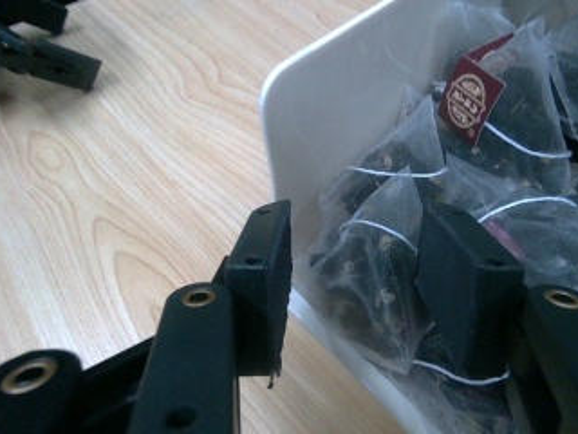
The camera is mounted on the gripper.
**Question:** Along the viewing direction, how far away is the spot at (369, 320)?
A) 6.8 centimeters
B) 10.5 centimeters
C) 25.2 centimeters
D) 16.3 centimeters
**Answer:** B

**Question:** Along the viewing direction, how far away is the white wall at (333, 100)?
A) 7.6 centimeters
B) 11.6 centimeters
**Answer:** B

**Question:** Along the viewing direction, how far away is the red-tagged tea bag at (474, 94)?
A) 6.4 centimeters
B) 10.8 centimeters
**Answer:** B

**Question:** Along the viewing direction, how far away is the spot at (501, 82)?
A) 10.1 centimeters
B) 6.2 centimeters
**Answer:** A

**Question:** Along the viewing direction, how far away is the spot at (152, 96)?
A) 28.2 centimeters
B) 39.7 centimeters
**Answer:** A

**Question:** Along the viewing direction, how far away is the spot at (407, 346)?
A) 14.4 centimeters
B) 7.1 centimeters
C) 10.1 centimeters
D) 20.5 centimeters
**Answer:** C

